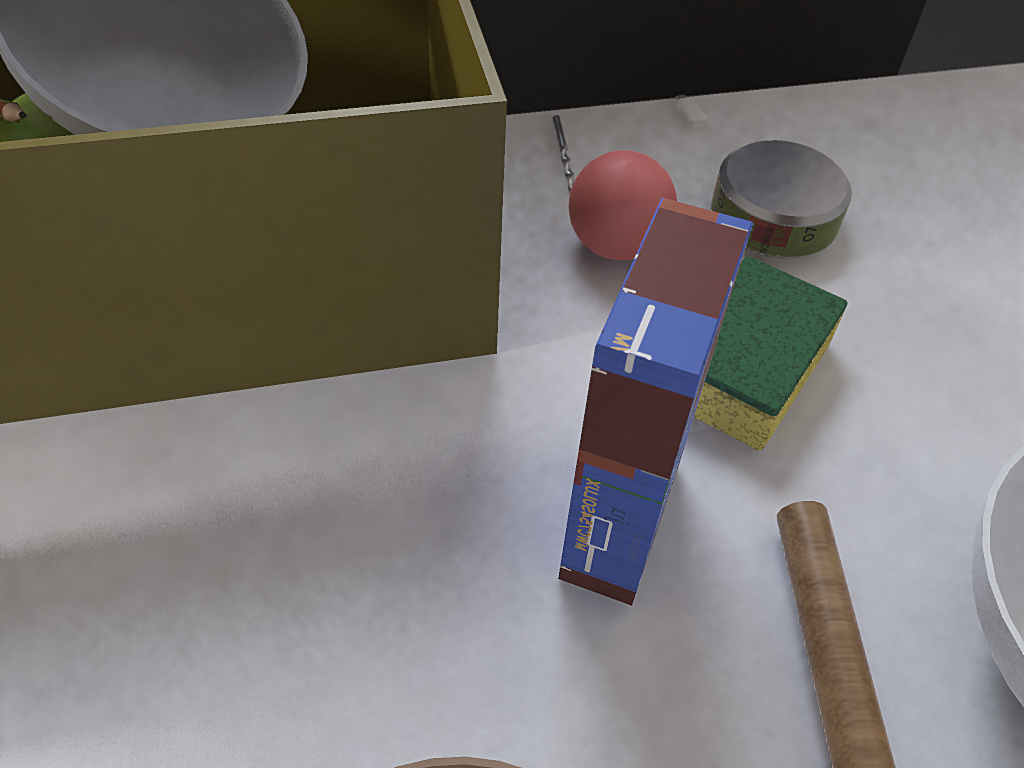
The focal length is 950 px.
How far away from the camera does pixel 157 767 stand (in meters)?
0.400

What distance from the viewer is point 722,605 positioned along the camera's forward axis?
0.457m

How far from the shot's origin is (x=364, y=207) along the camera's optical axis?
45.0cm

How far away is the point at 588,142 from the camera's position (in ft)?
2.243

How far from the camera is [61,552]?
46.1cm

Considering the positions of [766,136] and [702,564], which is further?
[766,136]

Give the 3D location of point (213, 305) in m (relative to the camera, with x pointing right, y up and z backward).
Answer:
(-0.149, 0.039, -0.476)

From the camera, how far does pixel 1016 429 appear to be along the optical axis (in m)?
0.532

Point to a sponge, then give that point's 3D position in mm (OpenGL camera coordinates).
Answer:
[765, 351], at (136, 17, -511)

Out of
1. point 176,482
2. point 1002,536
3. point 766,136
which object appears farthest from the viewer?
point 766,136

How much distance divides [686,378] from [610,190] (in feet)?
0.847

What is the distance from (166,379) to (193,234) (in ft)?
0.339

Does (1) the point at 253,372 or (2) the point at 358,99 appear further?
(2) the point at 358,99

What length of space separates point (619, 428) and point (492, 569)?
0.138 meters

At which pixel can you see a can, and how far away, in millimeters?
(783, 197), 598 millimeters

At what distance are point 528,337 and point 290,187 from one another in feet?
0.595

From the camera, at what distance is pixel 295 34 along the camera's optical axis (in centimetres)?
48.9

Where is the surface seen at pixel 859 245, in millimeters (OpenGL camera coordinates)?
(228, 91, -625)

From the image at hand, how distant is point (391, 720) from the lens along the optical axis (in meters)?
0.416
